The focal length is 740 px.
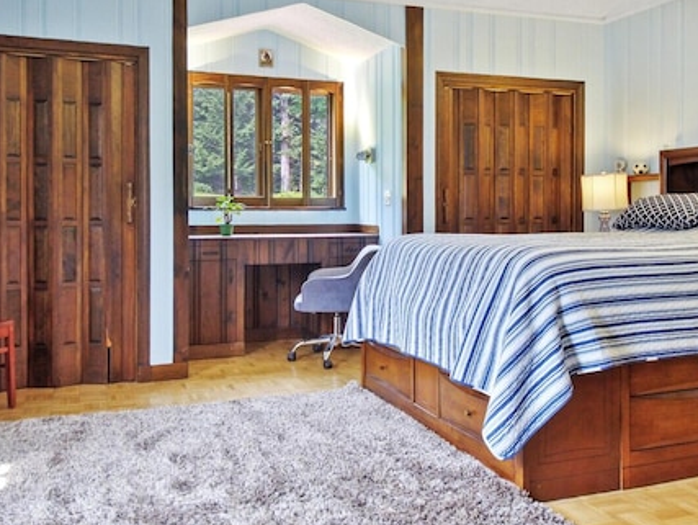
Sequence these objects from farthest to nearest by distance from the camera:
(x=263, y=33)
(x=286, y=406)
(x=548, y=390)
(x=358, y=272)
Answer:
(x=263, y=33) → (x=358, y=272) → (x=286, y=406) → (x=548, y=390)

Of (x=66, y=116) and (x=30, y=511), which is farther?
(x=66, y=116)

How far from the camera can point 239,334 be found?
5316mm

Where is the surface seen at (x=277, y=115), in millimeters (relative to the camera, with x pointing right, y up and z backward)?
(-589, 1211, -6063)

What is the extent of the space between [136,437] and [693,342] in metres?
2.29

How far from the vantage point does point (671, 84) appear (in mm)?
4958

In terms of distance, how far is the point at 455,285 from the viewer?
291 cm

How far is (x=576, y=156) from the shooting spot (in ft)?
18.4

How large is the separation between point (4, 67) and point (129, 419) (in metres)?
2.16

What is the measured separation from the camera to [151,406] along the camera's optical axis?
392 centimetres

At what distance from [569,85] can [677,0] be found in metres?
0.97

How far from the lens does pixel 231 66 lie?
19.3 ft

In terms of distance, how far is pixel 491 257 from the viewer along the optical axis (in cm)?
274

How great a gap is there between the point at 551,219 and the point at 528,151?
556mm

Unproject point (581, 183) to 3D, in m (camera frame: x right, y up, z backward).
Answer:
(1.76, 0.59, -5.55)

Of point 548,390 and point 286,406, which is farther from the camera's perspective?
point 286,406

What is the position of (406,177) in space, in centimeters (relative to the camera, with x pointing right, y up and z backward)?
(40, 60, -518)

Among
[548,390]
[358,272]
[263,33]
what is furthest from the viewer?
[263,33]

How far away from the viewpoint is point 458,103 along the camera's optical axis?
17.4 feet

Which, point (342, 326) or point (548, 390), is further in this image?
point (342, 326)

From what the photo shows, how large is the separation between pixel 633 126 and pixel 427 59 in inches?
63.4

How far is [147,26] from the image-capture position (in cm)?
445

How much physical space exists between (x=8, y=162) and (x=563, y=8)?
394 cm
